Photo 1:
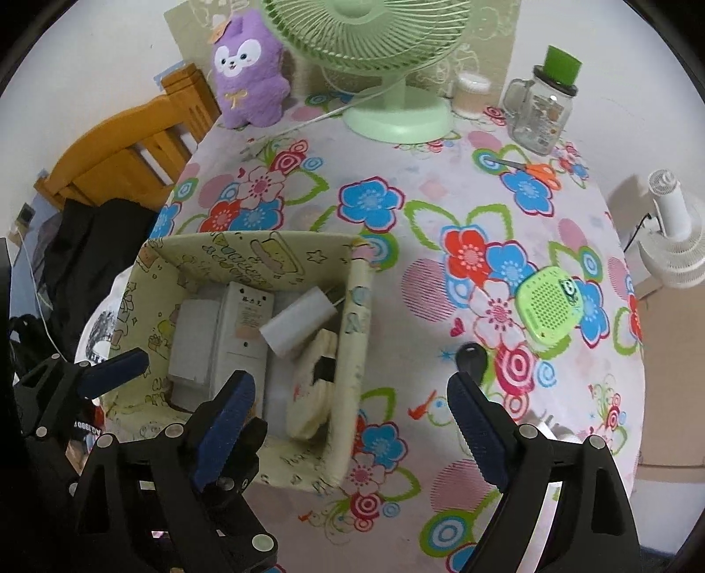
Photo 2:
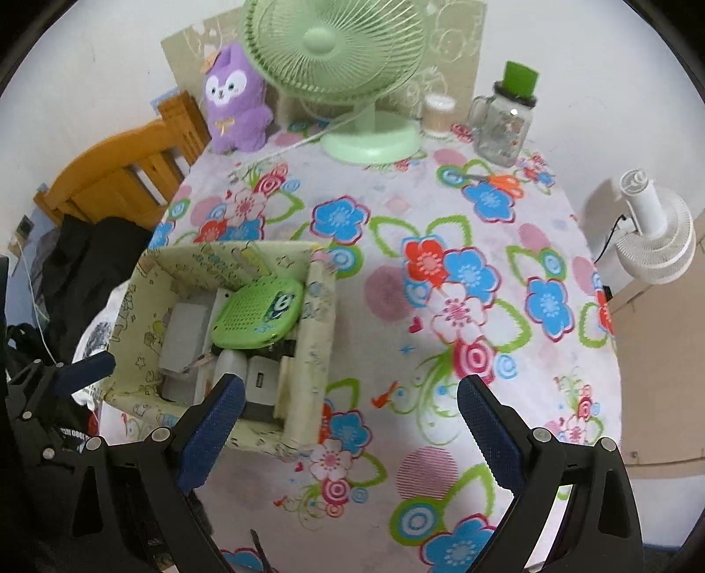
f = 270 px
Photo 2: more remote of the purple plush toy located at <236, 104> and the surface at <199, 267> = the purple plush toy located at <236, 104>
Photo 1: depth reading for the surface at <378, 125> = 324 mm
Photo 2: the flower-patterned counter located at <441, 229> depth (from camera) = 320 mm
